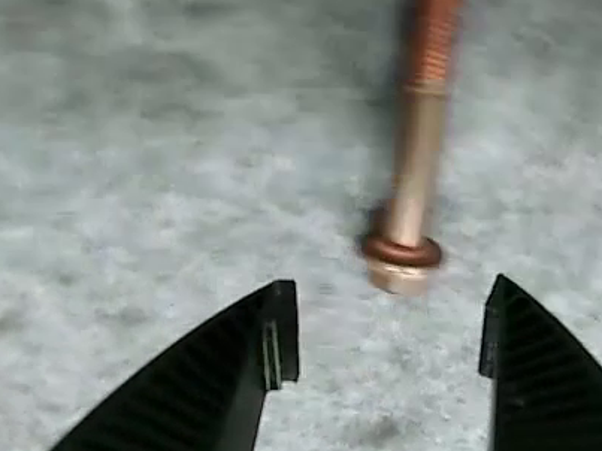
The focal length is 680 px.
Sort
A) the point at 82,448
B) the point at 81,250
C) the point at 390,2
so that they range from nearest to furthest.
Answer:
the point at 82,448
the point at 390,2
the point at 81,250

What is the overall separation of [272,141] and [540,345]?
8.0 centimetres

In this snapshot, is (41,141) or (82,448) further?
(41,141)

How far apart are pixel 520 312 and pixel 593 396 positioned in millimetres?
25

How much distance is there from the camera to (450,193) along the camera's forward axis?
0.543 feet

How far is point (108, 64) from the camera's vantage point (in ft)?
0.51

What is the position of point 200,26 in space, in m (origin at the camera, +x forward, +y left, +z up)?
(0.150, 0.022, 0.044)

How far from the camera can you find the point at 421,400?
0.642 ft

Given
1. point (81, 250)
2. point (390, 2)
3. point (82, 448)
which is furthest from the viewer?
point (81, 250)

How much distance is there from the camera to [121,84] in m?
0.16

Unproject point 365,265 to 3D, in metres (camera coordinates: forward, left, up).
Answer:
(0.176, -0.017, -0.010)

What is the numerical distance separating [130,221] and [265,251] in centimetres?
3.5

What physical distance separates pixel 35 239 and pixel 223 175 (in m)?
0.05

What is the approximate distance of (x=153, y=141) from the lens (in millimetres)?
164

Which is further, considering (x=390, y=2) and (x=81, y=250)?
(x=81, y=250)

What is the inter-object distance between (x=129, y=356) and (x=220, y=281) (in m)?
0.04

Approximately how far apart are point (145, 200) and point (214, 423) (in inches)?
3.41

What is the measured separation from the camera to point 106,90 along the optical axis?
15.9 cm

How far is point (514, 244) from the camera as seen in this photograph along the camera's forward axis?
0.560 ft

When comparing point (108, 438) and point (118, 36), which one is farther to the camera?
point (118, 36)

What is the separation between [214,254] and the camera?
0.583ft

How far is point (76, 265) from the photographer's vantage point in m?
0.18

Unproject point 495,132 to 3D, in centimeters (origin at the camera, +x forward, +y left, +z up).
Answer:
(15.8, -4.6, 2.2)
